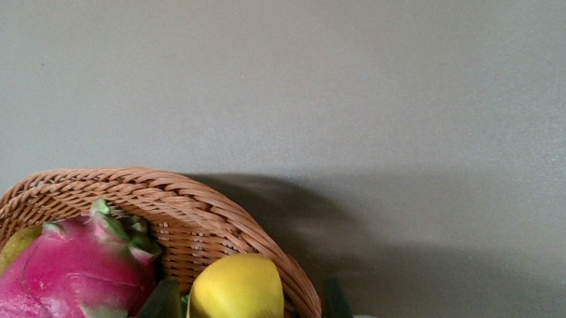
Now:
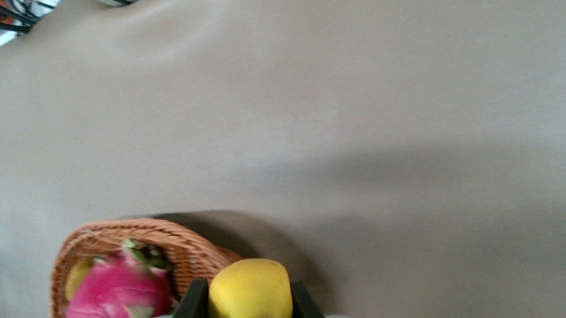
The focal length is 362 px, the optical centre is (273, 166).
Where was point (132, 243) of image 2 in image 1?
[107, 208]
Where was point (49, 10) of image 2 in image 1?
out of view
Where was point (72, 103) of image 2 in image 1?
[46, 15]
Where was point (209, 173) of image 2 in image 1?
[238, 119]
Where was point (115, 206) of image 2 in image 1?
[86, 160]
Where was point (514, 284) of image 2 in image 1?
out of view
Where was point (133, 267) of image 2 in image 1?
[104, 243]
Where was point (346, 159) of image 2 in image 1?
[484, 106]
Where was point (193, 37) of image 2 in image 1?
out of view
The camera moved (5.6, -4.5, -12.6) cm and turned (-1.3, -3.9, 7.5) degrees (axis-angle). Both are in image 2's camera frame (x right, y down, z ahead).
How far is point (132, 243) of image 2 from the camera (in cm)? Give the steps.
In image 1: (107, 208)
Lens distortion: small
With the camera's turn undone = (107, 208) rotated by (1.3, 3.9, -7.5) degrees = (142, 218)
Parallax in y = 218 − 243 = -25 px
Pixels from centre = 218 − 166 = 52 px
Depth = (focal length × move down − pixels from centre × move ahead) / parallax = (362 × (-4.5) − 52 × (-12.6)) / (-25) = (-1629 − (-655.2)) / (-25) = -973.8 / (-25) = 39.0 cm
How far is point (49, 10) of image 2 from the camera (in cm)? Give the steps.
In image 1: out of view, so can't triangulate
Depth ≈ 52.8 cm
